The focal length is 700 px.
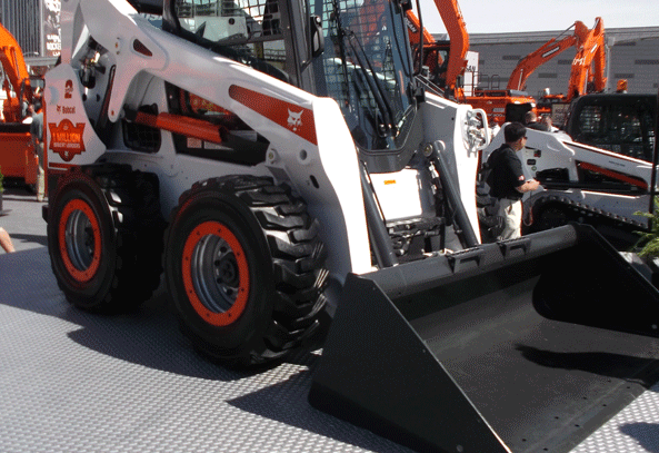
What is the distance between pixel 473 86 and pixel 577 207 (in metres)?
12.9

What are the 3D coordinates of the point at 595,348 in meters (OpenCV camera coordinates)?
(1.37, 0.63, 3.70)

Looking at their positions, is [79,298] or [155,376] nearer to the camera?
[155,376]

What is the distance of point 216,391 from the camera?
3.33 meters

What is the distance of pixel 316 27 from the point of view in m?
3.81

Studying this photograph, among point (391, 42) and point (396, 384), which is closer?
point (396, 384)

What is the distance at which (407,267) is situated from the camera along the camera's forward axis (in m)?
3.04

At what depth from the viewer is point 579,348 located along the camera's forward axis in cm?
369

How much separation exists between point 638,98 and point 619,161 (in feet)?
3.22

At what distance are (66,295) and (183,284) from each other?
1346 millimetres

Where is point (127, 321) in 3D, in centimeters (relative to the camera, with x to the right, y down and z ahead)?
(-127, 59, 441)

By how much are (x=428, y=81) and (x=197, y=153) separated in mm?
1657

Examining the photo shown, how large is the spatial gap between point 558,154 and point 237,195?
20.9 ft

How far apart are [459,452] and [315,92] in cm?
209

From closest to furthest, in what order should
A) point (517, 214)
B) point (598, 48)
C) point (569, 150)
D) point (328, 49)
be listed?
point (328, 49) → point (517, 214) → point (569, 150) → point (598, 48)

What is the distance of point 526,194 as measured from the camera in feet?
27.7

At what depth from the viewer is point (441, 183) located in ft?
14.5

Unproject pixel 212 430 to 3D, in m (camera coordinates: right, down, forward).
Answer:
(-0.48, 0.83, 2.90)

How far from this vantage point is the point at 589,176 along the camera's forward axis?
868 centimetres

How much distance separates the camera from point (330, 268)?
3.60 m

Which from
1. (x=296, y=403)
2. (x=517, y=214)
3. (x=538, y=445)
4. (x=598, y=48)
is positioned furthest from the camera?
(x=598, y=48)

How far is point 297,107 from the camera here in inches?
135

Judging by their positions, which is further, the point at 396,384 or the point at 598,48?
the point at 598,48
